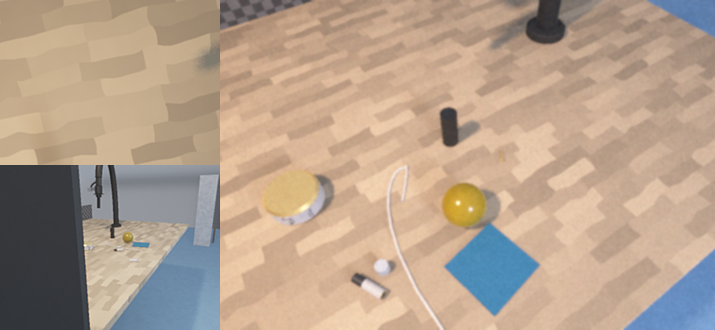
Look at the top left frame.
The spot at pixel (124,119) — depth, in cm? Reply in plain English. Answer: Looks like 30.9 centimetres.
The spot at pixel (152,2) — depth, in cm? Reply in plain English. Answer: Looks like 30.3 centimetres.
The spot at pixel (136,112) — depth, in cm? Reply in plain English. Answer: Looks like 31.0 centimetres.
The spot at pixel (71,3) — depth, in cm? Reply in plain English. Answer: Looks like 29.4 centimetres.
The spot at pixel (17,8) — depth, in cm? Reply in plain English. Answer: Looks like 28.8 centimetres.
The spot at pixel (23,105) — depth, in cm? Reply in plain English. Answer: Looks like 29.6 centimetres.
